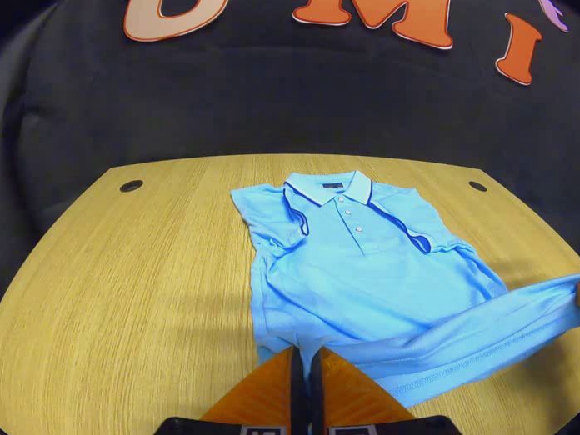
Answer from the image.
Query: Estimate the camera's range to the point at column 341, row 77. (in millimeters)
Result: 511 mm
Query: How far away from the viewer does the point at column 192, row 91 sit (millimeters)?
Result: 518 mm
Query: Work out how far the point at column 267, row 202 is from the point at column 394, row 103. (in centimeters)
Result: 41.3 cm
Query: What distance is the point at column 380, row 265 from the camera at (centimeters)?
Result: 31.0 cm
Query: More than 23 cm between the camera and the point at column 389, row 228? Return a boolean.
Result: True
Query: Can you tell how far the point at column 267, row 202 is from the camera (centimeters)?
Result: 44.1 cm
